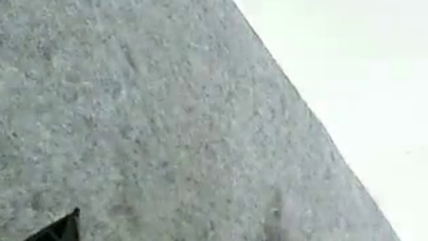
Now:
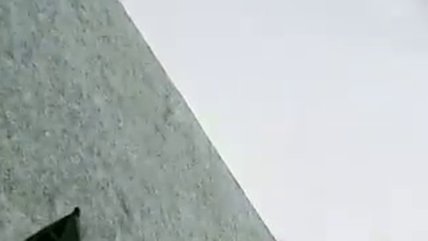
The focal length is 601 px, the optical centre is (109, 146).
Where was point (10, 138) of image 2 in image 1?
out of view
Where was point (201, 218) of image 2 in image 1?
[215, 71]
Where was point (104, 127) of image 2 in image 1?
out of view
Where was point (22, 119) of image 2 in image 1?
out of view
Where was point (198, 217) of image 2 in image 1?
[212, 69]
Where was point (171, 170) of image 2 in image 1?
[181, 21]
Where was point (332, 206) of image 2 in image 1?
[357, 51]
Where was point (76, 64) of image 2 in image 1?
out of view
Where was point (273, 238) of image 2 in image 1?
[294, 89]
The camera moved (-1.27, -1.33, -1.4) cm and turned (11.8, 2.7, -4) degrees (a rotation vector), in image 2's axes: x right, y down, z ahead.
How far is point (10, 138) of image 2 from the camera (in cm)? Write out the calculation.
Same point in image 1: out of view, so can't triangulate
Depth by eye ≈ 28.4 cm
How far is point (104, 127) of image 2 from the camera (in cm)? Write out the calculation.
Same point in image 1: out of view, so can't triangulate
Depth by eye ≈ 36.4 cm
